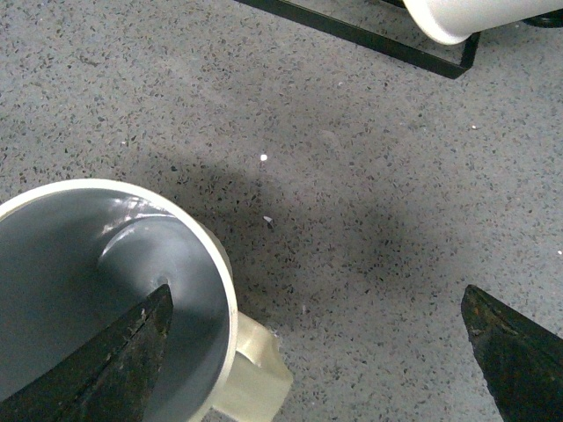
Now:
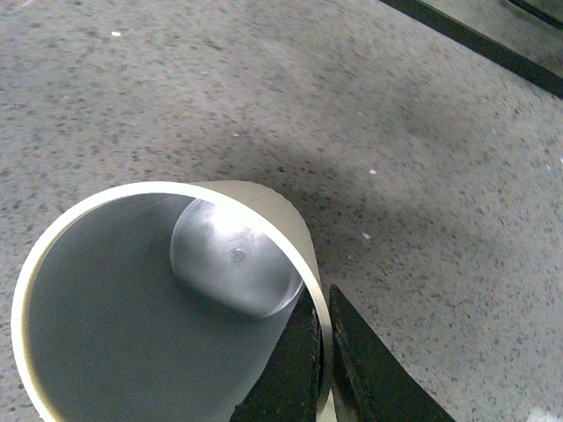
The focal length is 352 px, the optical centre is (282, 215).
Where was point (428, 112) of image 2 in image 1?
[305, 95]
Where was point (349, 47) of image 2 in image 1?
[221, 46]
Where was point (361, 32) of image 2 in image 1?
[230, 33]
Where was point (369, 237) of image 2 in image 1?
[270, 219]
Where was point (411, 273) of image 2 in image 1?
[317, 247]
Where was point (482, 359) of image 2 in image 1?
[402, 317]
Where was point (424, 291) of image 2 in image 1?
[333, 262]
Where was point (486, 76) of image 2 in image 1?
[352, 56]
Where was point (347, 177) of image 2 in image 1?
[239, 165]
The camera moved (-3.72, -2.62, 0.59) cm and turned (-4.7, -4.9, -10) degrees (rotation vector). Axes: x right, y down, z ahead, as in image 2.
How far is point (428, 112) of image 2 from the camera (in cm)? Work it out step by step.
Match in image 1: (305, 95)
Lens distortion: small
Without the rotation = (305, 95) rotated by (4.7, 4.9, 10) degrees = (361, 69)
Parallax in x = 361 - 428 = -67 px
Pixels from centre = 361 - 282 = 79 px
Depth = (focal length * move right - pixels from centre * move ahead) / parallax = (352 * (-3.72) - 79 * 0.59) / (-67) = (-1309.44 - 46.61) / (-67) = -1356.05 / (-67) = 20.2 cm
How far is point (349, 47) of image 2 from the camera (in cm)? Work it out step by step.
Match in image 1: (221, 46)
Lens distortion: small
Without the rotation = (221, 46) rotated by (4.7, 4.9, 10) degrees = (283, 5)
Parallax in x = 283 - 349 = -66 px
Pixels from centre = 283 - 282 = 1 px
Depth = (focal length * move right - pixels from centre * move ahead) / parallax = (352 * (-3.72) - 1 * 0.59) / (-66) = (-1309.44 - 0.59) / (-66) = -1310.03 / (-66) = 19.8 cm
